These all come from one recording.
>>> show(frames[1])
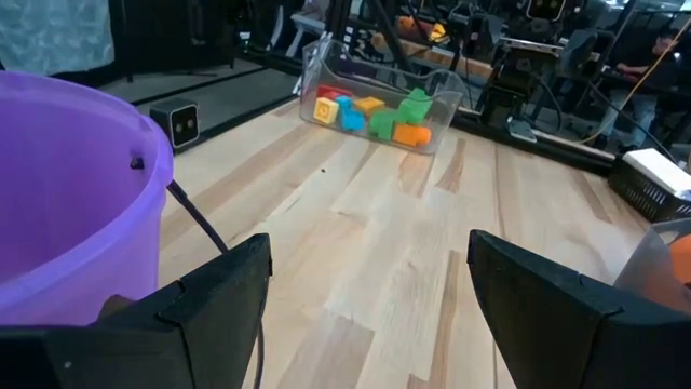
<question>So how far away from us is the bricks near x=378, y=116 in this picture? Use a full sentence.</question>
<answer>The image puts the bricks near x=378, y=116 at a depth of 54 cm.</answer>
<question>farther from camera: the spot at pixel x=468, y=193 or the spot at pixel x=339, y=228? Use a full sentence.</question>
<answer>When the spot at pixel x=468, y=193 and the spot at pixel x=339, y=228 are compared by camera distance, the farther is the spot at pixel x=468, y=193.</answer>
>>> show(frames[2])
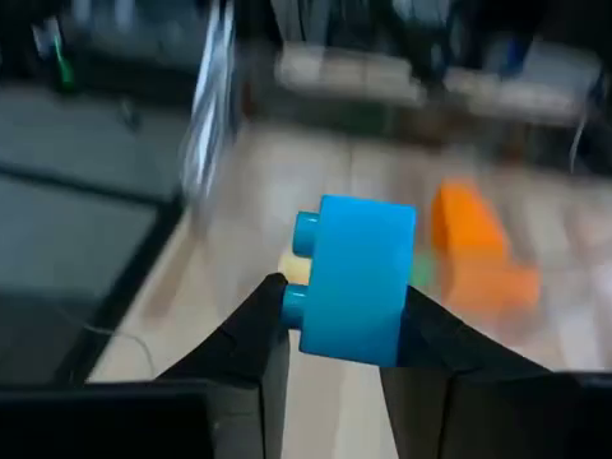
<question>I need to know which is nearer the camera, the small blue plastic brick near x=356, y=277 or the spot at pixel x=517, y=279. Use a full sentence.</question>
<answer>Of the small blue plastic brick near x=356, y=277 and the spot at pixel x=517, y=279, the camera is closer to the small blue plastic brick near x=356, y=277.</answer>
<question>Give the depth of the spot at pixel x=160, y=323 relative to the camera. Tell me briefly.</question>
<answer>The spot at pixel x=160, y=323 sits 26 cm from the camera.</answer>
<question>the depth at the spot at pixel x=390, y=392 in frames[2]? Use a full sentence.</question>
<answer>The distance between the camera and the spot at pixel x=390, y=392 in frames[2] comes out to 9 cm.</answer>
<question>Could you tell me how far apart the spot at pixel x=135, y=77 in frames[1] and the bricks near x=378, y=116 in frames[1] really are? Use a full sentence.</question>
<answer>The estimated distance from the bricks near x=378, y=116 in frames[1] to the spot at pixel x=135, y=77 in frames[1] is 281 cm.</answer>
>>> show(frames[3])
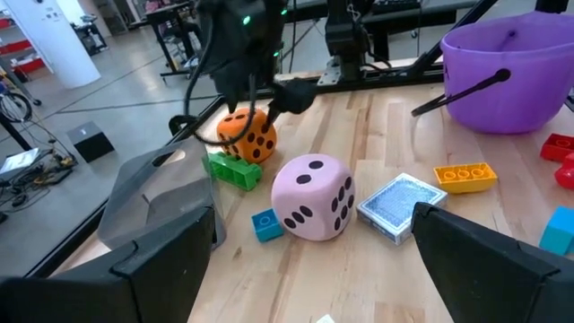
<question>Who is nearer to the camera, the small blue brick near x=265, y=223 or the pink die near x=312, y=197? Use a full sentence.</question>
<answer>Measured from the camera, the closer of the small blue brick near x=265, y=223 and the pink die near x=312, y=197 is the pink die.</answer>
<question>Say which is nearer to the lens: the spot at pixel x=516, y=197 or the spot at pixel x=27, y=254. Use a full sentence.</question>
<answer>Out of the spot at pixel x=516, y=197 and the spot at pixel x=27, y=254, closest to the camera is the spot at pixel x=516, y=197.</answer>
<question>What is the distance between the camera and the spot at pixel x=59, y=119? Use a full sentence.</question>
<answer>The spot at pixel x=59, y=119 has a depth from the camera of 425 cm.</answer>
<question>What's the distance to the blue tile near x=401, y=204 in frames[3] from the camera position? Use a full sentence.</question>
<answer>The blue tile near x=401, y=204 in frames[3] has a depth from the camera of 35 cm.</answer>
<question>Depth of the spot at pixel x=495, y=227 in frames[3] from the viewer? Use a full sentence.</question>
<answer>The spot at pixel x=495, y=227 in frames[3] has a depth from the camera of 32 cm.</answer>
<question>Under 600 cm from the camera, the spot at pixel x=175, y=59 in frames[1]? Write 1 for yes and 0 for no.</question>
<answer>1</answer>
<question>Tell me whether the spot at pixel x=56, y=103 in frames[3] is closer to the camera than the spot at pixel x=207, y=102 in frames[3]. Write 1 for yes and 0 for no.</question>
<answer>0</answer>
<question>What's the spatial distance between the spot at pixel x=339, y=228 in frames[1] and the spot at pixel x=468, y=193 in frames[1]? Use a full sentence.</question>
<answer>A string stretched from the spot at pixel x=339, y=228 in frames[1] to the spot at pixel x=468, y=193 in frames[1] would measure 21 cm.</answer>
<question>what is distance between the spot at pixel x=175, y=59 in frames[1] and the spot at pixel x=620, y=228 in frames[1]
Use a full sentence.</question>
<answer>The distance separating the spot at pixel x=175, y=59 in frames[1] and the spot at pixel x=620, y=228 in frames[1] is roughly 330 cm.</answer>
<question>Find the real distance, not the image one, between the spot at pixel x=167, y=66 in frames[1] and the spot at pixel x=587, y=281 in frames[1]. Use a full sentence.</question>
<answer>The distance from the spot at pixel x=167, y=66 in frames[1] to the spot at pixel x=587, y=281 in frames[1] is 341 cm.</answer>
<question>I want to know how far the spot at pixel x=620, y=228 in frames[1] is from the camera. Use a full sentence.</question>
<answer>The spot at pixel x=620, y=228 in frames[1] is at a depth of 48 cm.</answer>
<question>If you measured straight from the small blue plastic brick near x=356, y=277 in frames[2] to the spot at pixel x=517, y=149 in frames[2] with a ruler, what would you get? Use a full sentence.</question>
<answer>The small blue plastic brick near x=356, y=277 in frames[2] and the spot at pixel x=517, y=149 in frames[2] sit about 37 cm from each other.</answer>
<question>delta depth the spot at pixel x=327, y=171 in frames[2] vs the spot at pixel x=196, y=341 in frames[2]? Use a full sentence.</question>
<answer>The distance from the camera to the spot at pixel x=327, y=171 in frames[2] exceeds that to the spot at pixel x=196, y=341 in frames[2] by 12 cm.</answer>
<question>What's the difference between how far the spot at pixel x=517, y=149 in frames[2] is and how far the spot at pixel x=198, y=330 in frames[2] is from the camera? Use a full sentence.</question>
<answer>With the spot at pixel x=198, y=330 in frames[2] set to zero depth, the spot at pixel x=517, y=149 in frames[2] sits at 13 cm.</answer>
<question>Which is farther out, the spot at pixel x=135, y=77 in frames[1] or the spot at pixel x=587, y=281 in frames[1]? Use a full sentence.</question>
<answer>Of the pair the spot at pixel x=135, y=77 in frames[1] and the spot at pixel x=587, y=281 in frames[1], the one farther out is the spot at pixel x=135, y=77 in frames[1].</answer>
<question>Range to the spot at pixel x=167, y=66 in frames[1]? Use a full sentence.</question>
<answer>The z-distance from the camera to the spot at pixel x=167, y=66 in frames[1] is 293 cm.</answer>
